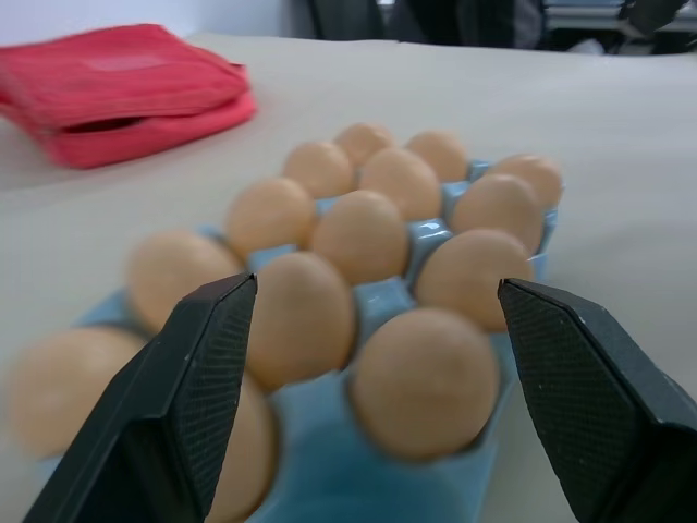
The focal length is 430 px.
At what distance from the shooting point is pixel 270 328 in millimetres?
125

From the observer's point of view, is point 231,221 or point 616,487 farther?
point 231,221

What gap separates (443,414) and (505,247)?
70 mm

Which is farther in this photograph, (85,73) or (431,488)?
(85,73)

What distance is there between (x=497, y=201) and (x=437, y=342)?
9.6 cm

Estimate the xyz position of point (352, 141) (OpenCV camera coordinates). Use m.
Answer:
(0.002, -0.070, 0.247)

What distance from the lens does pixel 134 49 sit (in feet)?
1.466

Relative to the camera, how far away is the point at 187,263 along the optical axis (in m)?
0.146

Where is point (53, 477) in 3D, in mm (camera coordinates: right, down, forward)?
(-37, 27, 54)

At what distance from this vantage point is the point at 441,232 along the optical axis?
0.567 ft

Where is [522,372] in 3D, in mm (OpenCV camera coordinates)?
(37, 23, 91)

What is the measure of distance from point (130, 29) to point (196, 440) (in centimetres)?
53.6

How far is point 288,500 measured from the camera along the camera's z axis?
10.3 centimetres

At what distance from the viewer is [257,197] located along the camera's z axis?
0.566 ft

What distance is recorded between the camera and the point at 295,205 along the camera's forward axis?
0.171m

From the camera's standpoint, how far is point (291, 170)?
0.224 m

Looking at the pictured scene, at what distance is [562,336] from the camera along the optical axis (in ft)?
0.245

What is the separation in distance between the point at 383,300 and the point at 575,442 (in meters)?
0.079

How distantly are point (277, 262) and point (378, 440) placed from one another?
0.062m

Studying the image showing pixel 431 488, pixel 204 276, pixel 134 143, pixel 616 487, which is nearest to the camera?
pixel 616 487

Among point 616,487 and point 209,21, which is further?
point 209,21

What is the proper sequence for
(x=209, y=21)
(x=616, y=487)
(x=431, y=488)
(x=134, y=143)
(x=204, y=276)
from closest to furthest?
(x=616, y=487), (x=431, y=488), (x=204, y=276), (x=134, y=143), (x=209, y=21)
